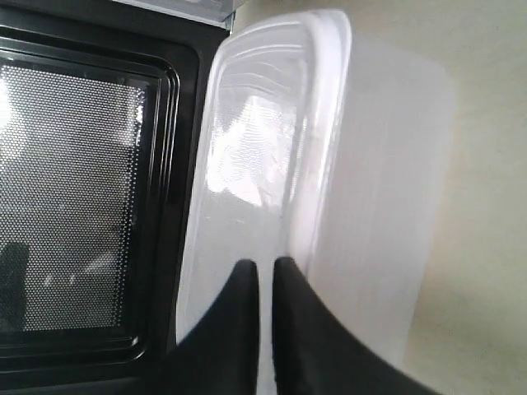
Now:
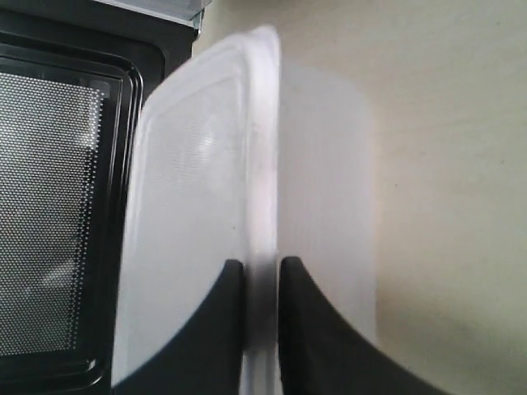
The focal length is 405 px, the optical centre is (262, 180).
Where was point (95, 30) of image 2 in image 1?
[133, 32]
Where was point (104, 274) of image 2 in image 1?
[143, 263]
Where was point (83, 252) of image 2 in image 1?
[126, 242]
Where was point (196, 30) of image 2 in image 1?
[228, 31]
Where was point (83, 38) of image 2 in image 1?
[123, 40]
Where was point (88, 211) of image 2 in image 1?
[131, 204]
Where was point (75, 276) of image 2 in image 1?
[119, 263]
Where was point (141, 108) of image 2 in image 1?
[176, 105]
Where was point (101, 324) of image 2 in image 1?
[141, 310]
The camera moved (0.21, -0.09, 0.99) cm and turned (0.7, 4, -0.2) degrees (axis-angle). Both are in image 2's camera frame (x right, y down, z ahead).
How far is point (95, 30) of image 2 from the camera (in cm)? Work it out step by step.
In image 1: (133, 32)
Lens distortion: small
Without the rotation = (133, 32) rotated by (-0.7, -4, 0.2) degrees = (102, 33)
Disparity in x = 102 − 95 = 7 px, too small to triangulate
Estimated depth ≈ 30.6 cm
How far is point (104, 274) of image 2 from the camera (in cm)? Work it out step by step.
In image 1: (143, 263)
Lens distortion: small
Without the rotation = (143, 263) rotated by (-0.7, -4, 0.2) degrees = (111, 270)
Disparity in x = 111 − 104 = 7 px, too small to triangulate
Estimated depth ≈ 33.1 cm
